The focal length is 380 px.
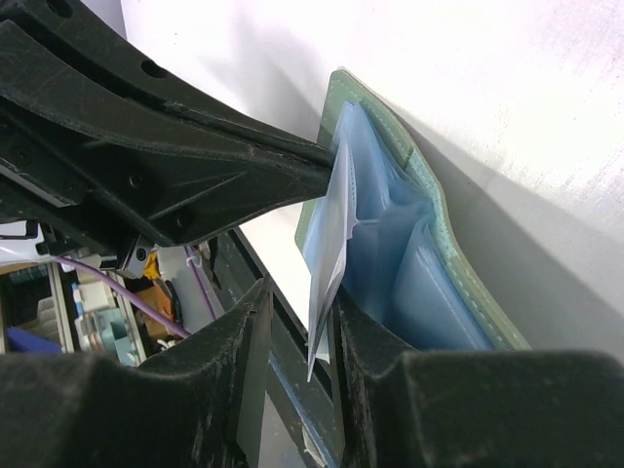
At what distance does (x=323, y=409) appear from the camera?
0.28m

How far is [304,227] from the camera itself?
207 millimetres

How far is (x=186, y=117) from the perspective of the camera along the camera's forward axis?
0.14 metres

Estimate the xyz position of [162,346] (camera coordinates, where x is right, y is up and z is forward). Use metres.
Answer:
(-0.849, -0.616, 2.122)

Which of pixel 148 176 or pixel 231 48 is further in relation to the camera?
pixel 231 48

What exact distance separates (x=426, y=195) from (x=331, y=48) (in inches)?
3.05

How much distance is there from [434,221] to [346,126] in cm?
5.5

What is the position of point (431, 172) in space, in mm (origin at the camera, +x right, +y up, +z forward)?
(37, 20, 120)

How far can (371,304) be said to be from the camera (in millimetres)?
132

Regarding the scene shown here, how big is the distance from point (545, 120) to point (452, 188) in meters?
0.04

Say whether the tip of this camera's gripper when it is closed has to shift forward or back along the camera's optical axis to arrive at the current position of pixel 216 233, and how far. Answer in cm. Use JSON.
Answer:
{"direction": "forward", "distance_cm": 2.6}

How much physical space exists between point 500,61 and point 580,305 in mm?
66

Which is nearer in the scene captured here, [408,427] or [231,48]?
[408,427]

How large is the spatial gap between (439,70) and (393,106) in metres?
0.02

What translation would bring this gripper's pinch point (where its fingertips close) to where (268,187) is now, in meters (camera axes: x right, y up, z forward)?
(-0.013, 0.040, 0.010)

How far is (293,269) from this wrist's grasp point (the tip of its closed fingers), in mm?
101

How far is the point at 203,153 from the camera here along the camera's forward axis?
0.14 meters

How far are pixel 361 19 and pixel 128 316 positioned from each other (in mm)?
2445

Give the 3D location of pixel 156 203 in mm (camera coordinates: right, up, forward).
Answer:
(-66, 14, 160)

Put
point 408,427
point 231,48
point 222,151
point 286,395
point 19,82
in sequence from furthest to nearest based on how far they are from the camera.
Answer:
point 286,395
point 231,48
point 222,151
point 19,82
point 408,427

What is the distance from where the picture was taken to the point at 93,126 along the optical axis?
0.392 ft

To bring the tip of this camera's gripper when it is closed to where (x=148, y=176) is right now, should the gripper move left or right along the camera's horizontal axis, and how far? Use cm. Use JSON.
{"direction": "left", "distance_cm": 6.1}

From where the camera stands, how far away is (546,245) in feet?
0.33

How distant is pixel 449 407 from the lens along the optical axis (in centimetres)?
3.1

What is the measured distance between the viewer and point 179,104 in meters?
0.14

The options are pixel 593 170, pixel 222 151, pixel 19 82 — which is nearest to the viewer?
pixel 593 170

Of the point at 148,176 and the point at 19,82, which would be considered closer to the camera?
the point at 19,82
